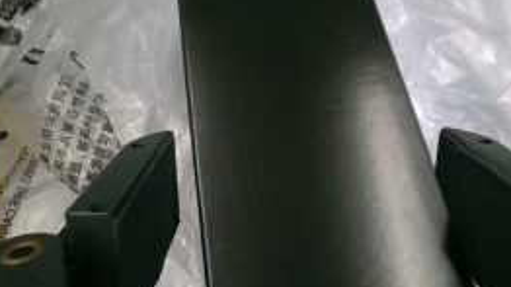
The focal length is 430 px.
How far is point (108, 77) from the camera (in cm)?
13.3
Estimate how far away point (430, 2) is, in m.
0.165
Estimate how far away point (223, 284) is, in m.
0.075
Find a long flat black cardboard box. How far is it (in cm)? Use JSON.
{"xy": [297, 120], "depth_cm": 8.8}
